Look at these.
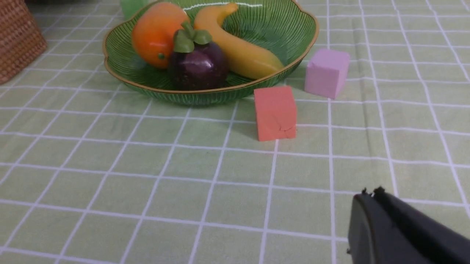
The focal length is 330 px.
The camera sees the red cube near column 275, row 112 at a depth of 29.2 cm.
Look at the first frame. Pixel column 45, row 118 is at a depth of 36.6 cm.
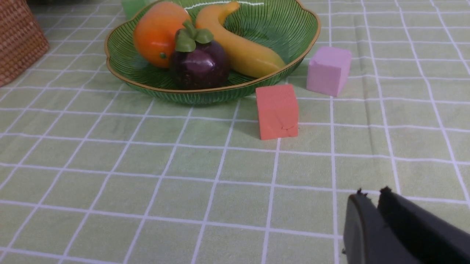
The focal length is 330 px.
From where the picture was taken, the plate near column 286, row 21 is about 44.5 cm away.
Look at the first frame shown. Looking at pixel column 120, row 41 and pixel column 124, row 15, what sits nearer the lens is pixel column 120, row 41.
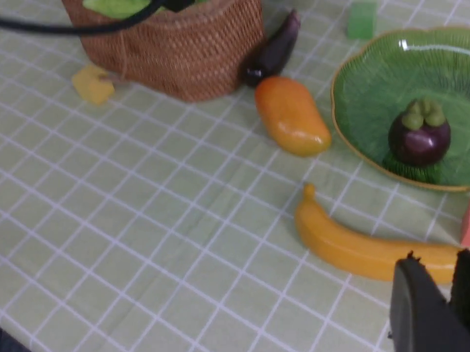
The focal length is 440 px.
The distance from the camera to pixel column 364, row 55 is 56.4 cm.
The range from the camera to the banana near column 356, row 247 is 41.2 cm.
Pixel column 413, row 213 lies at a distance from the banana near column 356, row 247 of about 9.3 cm.
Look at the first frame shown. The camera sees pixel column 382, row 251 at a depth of 8.1 cm.
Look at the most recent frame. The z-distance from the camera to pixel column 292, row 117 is 49.6 cm.
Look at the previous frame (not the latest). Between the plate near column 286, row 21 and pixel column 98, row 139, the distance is 27.9 cm.
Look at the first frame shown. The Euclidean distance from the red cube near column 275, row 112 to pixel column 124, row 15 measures 35.3 cm.
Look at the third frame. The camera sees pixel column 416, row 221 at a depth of 45.5 cm.
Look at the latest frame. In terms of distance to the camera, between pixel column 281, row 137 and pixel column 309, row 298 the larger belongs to pixel column 281, row 137.
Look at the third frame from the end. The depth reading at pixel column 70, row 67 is 44.1 cm.
